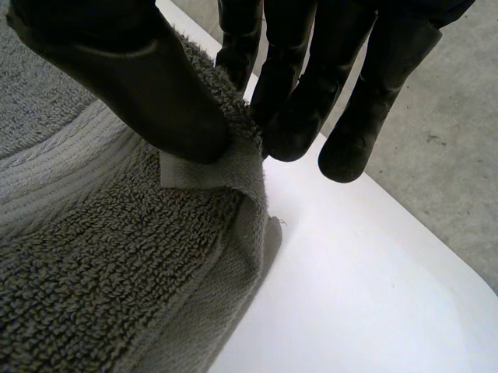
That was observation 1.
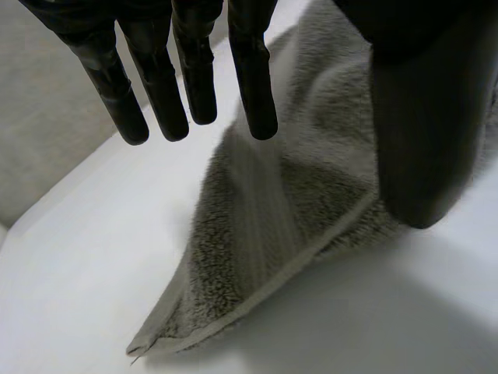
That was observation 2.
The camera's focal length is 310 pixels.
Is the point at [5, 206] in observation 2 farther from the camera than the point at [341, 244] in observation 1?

Yes.

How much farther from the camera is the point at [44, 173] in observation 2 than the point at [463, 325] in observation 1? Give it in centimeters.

29.5 centimeters.

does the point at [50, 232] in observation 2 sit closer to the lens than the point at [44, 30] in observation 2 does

Yes.

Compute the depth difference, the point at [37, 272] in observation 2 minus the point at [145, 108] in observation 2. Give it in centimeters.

-30.1 centimeters.

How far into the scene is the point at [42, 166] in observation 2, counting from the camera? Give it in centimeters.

59.6 centimeters.

